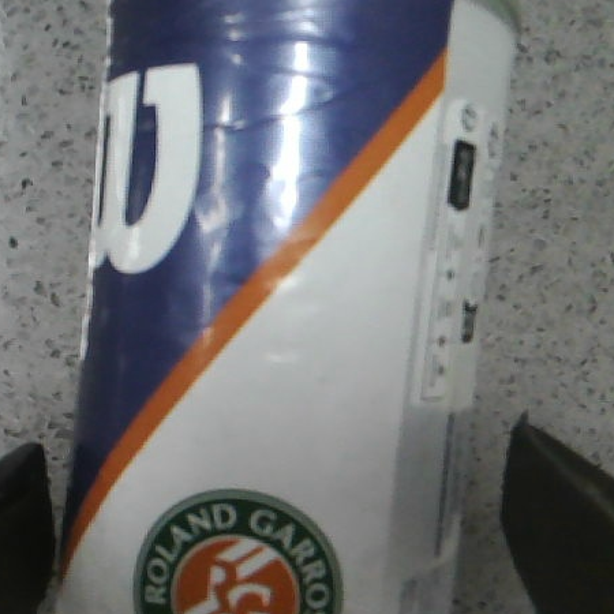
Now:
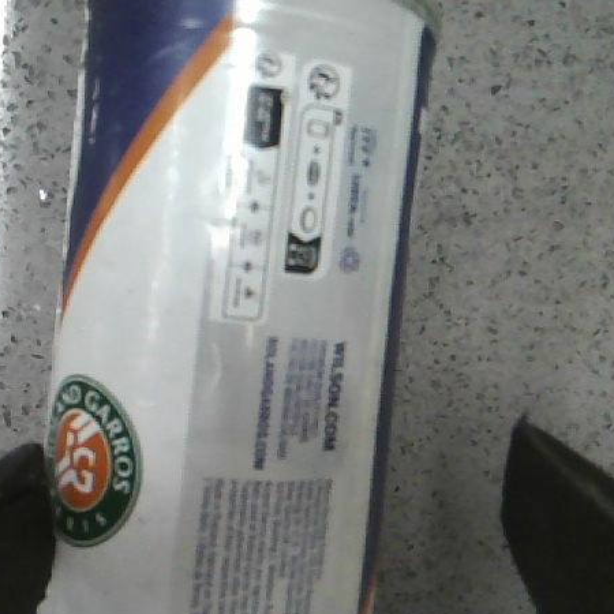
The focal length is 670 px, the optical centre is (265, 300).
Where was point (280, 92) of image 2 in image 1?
moved
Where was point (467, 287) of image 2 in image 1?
hidden
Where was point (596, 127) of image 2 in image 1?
[582, 132]
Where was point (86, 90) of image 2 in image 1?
moved
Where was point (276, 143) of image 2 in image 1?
moved
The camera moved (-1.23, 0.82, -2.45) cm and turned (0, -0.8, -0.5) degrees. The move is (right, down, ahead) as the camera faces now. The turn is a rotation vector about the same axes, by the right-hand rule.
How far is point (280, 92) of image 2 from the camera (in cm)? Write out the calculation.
Match in image 1: it moved, so can't triangulate
Depth by eye ~ 11.0 cm
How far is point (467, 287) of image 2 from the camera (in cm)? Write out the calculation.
Match in image 1: hidden, so can't triangulate
Depth by eye ~ 20.2 cm
